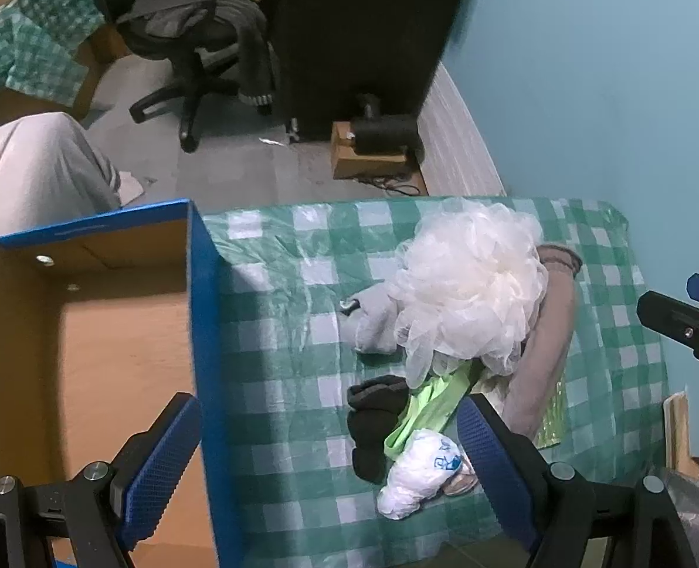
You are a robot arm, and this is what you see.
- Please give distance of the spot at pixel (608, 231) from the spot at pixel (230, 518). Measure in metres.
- ~0.607m
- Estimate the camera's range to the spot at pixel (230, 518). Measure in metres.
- ~0.237m
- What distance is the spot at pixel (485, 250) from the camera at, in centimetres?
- ~27.9cm
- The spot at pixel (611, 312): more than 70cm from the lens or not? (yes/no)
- No
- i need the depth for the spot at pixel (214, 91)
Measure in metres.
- ~1.238m
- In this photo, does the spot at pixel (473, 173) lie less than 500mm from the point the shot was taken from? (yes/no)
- No
